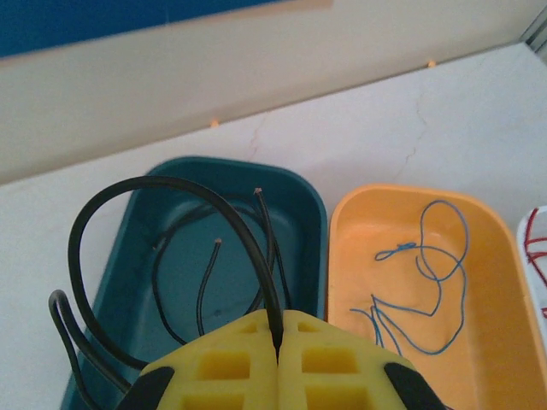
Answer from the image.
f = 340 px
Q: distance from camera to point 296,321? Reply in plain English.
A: It's about 8.4 cm away.
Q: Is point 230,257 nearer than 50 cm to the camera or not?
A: Yep
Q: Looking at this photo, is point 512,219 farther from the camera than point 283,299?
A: Yep
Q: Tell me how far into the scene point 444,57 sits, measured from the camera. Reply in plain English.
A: 48.9 cm from the camera.
